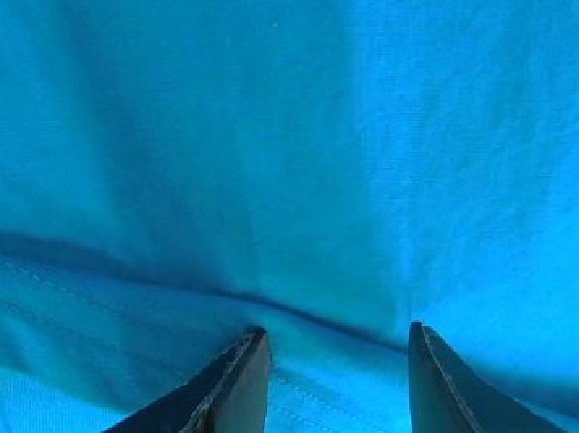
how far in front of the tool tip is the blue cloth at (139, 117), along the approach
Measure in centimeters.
0.8

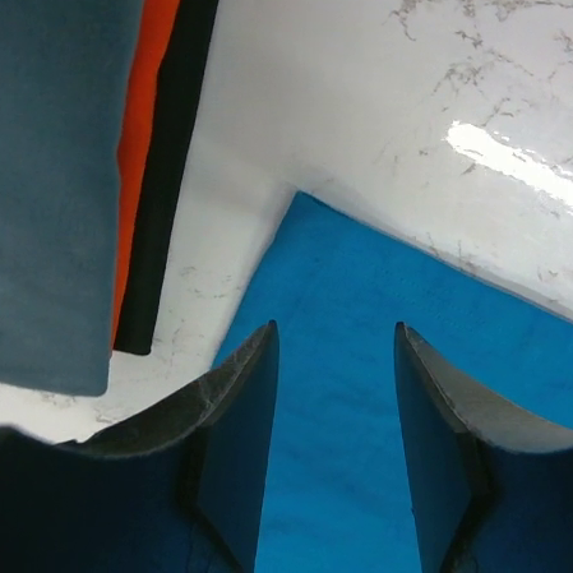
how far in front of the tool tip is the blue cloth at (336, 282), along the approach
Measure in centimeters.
4.1

